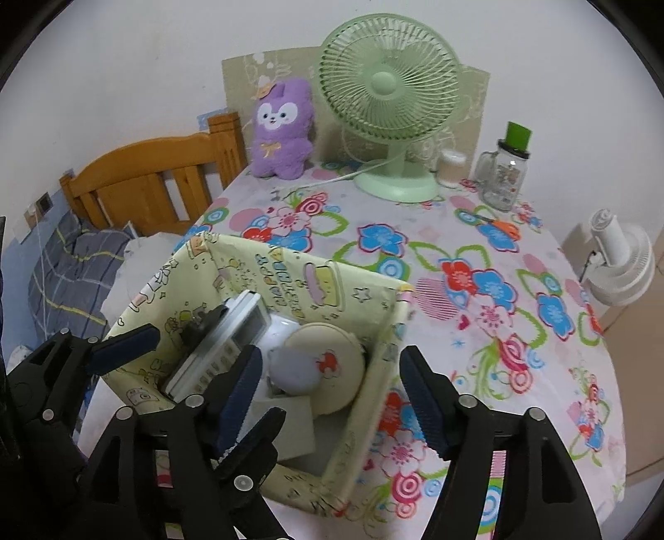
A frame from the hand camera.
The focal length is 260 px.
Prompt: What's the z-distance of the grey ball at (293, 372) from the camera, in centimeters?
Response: About 17 cm

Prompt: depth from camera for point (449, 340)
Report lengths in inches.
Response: About 10 in

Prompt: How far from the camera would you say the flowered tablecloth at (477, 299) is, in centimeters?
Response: About 28 cm

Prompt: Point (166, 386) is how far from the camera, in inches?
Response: About 6 in

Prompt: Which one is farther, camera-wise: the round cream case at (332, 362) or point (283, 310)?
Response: Point (283, 310)

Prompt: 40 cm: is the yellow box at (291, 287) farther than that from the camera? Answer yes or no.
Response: No

